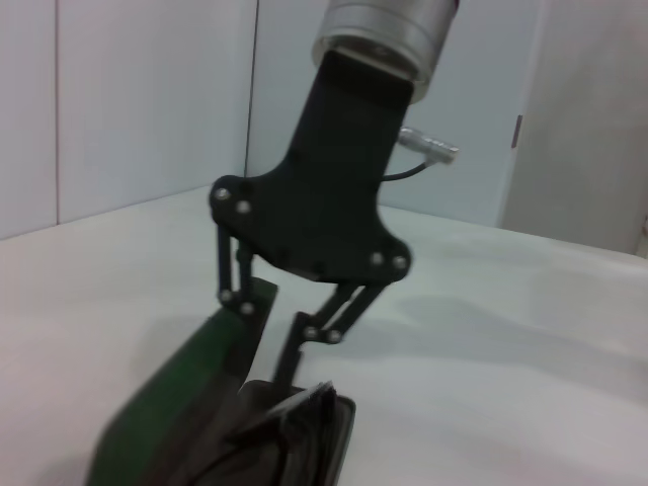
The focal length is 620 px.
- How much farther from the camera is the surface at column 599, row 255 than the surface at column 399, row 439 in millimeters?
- approx. 432 mm
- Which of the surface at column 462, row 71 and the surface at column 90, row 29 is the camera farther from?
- the surface at column 462, row 71
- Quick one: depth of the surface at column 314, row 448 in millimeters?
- approx. 315 mm
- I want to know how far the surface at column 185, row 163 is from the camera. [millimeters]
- approx. 815 mm
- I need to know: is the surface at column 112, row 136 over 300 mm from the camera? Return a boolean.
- true
